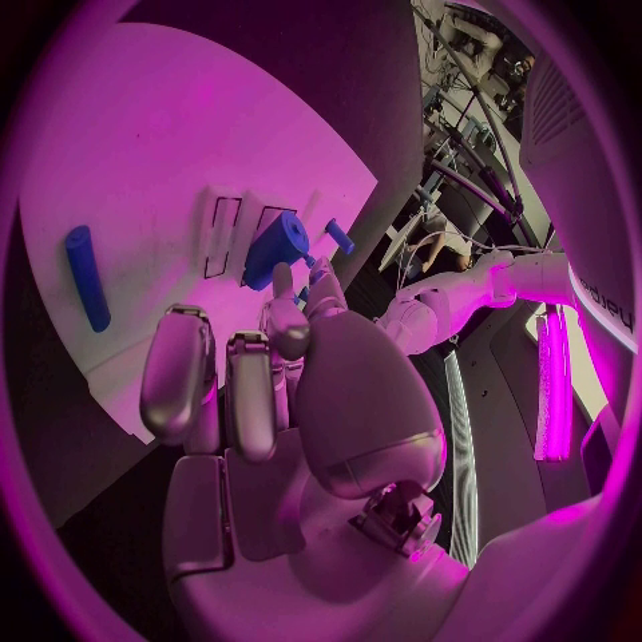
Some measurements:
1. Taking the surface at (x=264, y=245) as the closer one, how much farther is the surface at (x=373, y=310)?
68.3 in
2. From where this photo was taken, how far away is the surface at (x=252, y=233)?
4.8 in
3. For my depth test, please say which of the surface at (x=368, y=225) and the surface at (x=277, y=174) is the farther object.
the surface at (x=368, y=225)
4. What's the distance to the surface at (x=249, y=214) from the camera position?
4.3 in
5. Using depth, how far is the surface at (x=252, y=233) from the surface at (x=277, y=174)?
1.7 in
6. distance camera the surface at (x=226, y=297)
6.8 in
